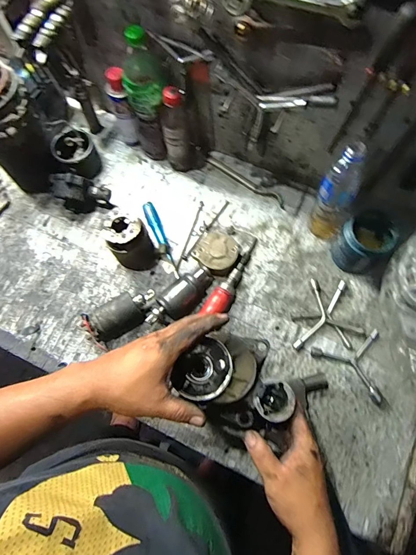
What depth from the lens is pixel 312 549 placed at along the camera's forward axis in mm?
371

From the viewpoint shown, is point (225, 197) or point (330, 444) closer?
point (330, 444)

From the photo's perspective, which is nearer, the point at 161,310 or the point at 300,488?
the point at 300,488

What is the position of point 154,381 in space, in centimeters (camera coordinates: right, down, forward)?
(-6.1, 11.7, 39.0)

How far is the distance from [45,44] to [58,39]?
3.4 cm

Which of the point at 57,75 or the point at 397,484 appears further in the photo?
the point at 57,75

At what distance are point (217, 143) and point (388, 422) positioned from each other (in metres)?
0.649

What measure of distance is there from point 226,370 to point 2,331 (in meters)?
0.477

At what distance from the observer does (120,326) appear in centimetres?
64.2

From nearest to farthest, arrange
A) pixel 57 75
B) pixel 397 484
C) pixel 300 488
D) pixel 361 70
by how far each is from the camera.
1. pixel 300 488
2. pixel 361 70
3. pixel 397 484
4. pixel 57 75

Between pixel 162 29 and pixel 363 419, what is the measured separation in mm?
733

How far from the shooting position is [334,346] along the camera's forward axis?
2.116 feet

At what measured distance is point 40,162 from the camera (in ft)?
2.309

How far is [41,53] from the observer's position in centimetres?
58.3

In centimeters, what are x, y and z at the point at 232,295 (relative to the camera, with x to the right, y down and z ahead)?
(4.7, 3.5, 67.2)

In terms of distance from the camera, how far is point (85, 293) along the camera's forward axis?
0.689 m

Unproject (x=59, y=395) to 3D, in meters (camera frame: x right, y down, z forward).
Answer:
(-0.161, 0.128, 0.376)

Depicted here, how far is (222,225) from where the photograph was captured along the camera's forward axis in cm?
73.6

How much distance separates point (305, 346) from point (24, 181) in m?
0.673

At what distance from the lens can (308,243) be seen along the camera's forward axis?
719mm

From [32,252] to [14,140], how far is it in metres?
0.217

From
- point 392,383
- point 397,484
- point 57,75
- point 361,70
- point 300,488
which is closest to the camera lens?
point 300,488

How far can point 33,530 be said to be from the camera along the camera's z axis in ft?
0.795
